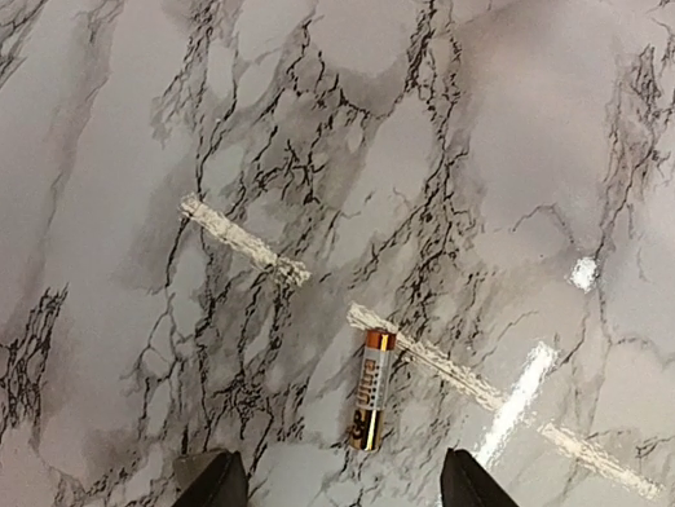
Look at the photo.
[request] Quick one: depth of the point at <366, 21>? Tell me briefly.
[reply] 169 mm, roughly.
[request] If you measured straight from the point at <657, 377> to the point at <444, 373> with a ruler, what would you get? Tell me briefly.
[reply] About 106 mm apart.
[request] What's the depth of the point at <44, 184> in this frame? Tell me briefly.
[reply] 158 mm.
